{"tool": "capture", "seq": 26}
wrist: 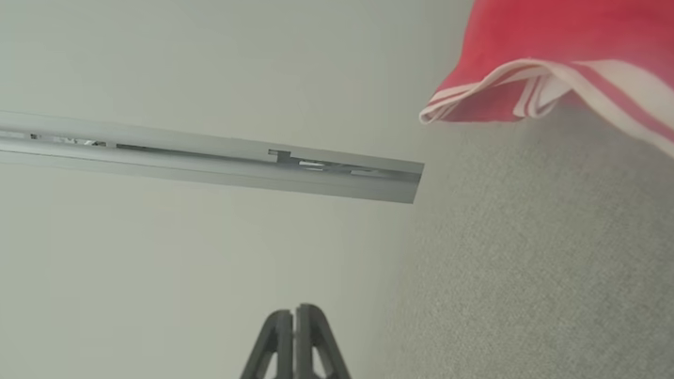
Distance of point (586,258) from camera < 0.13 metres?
no
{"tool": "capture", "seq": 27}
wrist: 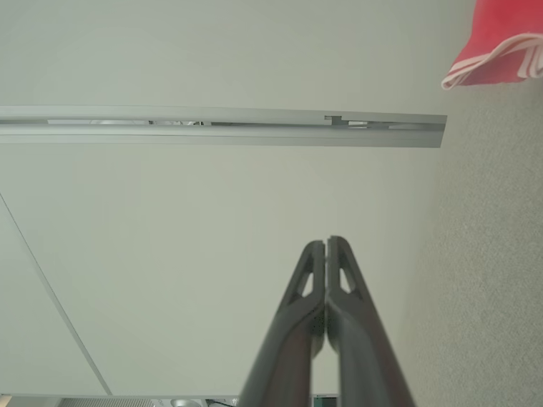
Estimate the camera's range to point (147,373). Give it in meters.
approximately 1.168 metres
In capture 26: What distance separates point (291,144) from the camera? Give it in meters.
approximately 0.733 metres
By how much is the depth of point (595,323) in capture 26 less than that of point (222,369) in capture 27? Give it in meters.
0.921 metres
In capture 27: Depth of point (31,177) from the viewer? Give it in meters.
approximately 0.821 metres
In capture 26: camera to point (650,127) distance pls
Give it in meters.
approximately 0.146 metres
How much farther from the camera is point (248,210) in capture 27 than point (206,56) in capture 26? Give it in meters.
0.157 metres
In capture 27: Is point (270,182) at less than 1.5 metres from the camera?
yes
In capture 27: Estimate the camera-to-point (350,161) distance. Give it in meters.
approximately 0.745 metres
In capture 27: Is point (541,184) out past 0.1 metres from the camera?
yes
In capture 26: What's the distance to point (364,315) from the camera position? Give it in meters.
approximately 0.842 metres
